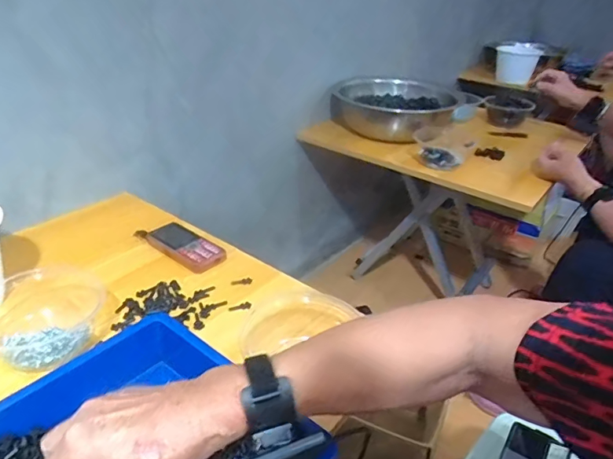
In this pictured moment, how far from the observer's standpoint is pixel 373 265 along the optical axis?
4.977ft

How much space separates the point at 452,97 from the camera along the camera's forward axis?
1.26m

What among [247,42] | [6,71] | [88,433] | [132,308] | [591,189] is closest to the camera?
[88,433]

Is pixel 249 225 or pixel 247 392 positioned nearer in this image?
pixel 247 392

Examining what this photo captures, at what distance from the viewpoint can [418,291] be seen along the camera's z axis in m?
1.51

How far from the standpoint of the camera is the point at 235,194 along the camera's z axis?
1.21 m

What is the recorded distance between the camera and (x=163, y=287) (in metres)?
0.64

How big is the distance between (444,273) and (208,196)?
78.9 centimetres

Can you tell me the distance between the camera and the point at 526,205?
0.95 meters

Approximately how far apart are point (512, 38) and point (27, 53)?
1.80 meters

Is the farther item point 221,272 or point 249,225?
point 249,225

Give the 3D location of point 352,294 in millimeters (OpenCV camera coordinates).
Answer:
(149, 209, 1509)

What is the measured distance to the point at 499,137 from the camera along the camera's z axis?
1.25 m

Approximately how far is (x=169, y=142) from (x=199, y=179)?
0.437 ft

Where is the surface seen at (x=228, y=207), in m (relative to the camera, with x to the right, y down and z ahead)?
(-0.197, -0.056, 1.177)

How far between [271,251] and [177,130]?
0.56 metres

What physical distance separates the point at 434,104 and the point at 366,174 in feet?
1.35

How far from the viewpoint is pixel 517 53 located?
1.74 metres

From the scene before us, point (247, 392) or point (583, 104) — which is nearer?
point (247, 392)

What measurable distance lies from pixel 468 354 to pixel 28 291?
484 millimetres

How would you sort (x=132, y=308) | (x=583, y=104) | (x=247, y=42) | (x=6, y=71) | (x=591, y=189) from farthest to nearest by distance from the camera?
(x=247, y=42)
(x=583, y=104)
(x=591, y=189)
(x=6, y=71)
(x=132, y=308)

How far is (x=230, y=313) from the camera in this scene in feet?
1.99

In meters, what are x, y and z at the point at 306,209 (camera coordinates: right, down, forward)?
(-0.001, -0.062, 1.452)
